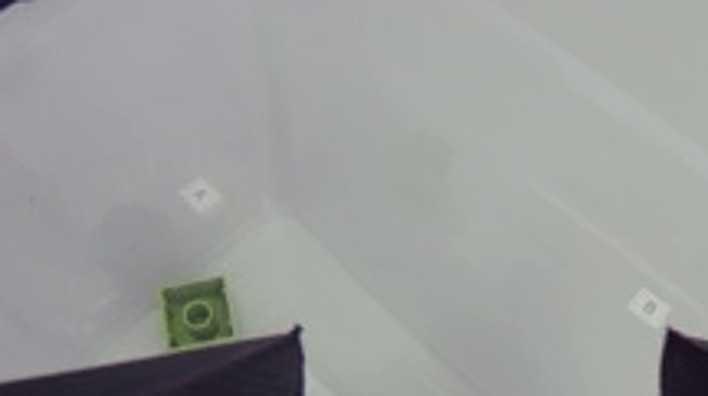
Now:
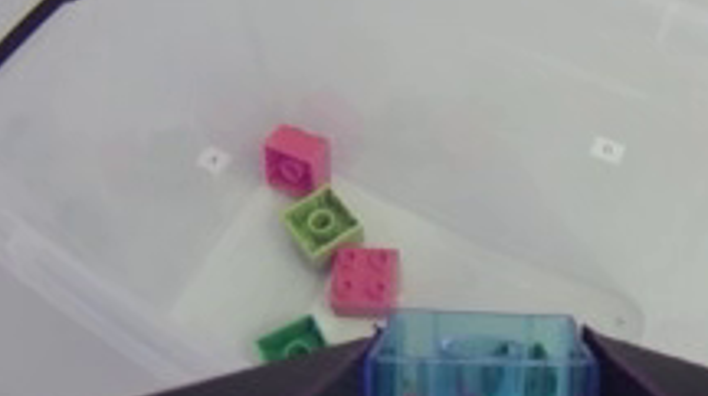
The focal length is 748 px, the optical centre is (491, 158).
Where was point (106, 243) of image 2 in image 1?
[37, 271]
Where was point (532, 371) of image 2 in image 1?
moved
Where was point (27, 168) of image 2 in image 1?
out of view
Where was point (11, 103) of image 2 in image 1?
out of view
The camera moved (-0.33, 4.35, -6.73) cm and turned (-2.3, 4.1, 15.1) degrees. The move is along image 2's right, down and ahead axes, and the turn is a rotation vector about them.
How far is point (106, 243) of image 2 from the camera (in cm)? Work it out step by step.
Match in image 1: (37, 271)
Lens distortion: too large to triangulate
Estimated depth ≈ 31.3 cm
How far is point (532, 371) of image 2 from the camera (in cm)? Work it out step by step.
Match in image 1: it moved, so can't triangulate
Estimated depth ≈ 9.4 cm
